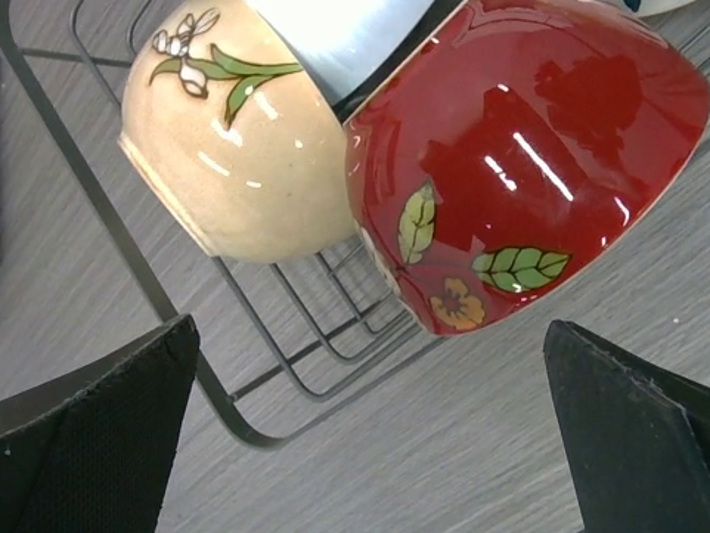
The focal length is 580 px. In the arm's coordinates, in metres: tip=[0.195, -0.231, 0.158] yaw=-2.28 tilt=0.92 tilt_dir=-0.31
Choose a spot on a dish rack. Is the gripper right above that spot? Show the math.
Dish rack: at (368, 366)
Spot straight below the gripper: (415, 316)
Gap right in the image ≈ -0.085 m
Gap up in the image ≈ -0.052 m
Image right, in the arm's axes = (cos(yaw), sin(yaw)) = (cos(-2.28), sin(-2.28)) = (-0.651, -0.759)
Image up, in the arm's axes = (-sin(yaw), cos(yaw)) = (0.759, -0.651)
Move = gap right × image right + gap up × image up = -0.085 × (-0.651, -0.759) + (-0.052) × (0.759, -0.651) = (0.016, 0.098) m
New position = tip + move = (0.195, -0.231) + (0.016, 0.098) = (0.211, -0.133) m
Length of the move = √(0.016² + 0.098²) = 0.099 m
Lined up (within 0.02 m)? 0.099 ≥ 0.02, so no
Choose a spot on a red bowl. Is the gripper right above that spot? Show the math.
Red bowl: at (518, 143)
Spot straight below the gripper: (415, 316)
Gap right in the image ≈ 0.035 m
Gap up in the image ≈ 0.046 m
Image right, in the arm's axes = (cos(yaw), sin(yaw)) = (cos(-2.28), sin(-2.28)) = (-0.651, -0.759)
Image up, in the arm's axes = (-sin(yaw), cos(yaw)) = (0.759, -0.651)
Move = gap right × image right + gap up × image up = 0.035 × (-0.651, -0.759) + 0.046 × (0.759, -0.651) = (0.012, -0.057) m
New position = tip + move = (0.195, -0.231) + (0.012, -0.057) = (0.207, -0.288) m
Length of the move = √(0.012² + (-0.057)²) = 0.058 m
Lined up (within 0.02 m)? 0.058 ≥ 0.02, so no
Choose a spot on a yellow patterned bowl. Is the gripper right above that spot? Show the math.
Yellow patterned bowl: at (231, 133)
Spot straight below the gripper: (415, 316)
Gap right in the image ≈ -0.064 m
Gap up in the image ≈ 0.056 m
Image right, in the arm's axes = (cos(yaw), sin(yaw)) = (cos(-2.28), sin(-2.28)) = (-0.651, -0.759)
Image up, in the arm's axes = (-sin(yaw), cos(yaw)) = (0.759, -0.651)
Move = gap right × image right + gap up × image up = -0.064 × (-0.651, -0.759) + 0.056 × (0.759, -0.651) = (0.084, 0.012) m
New position = tip + move = (0.195, -0.231) + (0.084, 0.012) = (0.279, -0.219) m
Length of the move = √(0.084² + 0.012²) = 0.085 m
Lined up (within 0.02 m)? 0.085 ≥ 0.02, so no
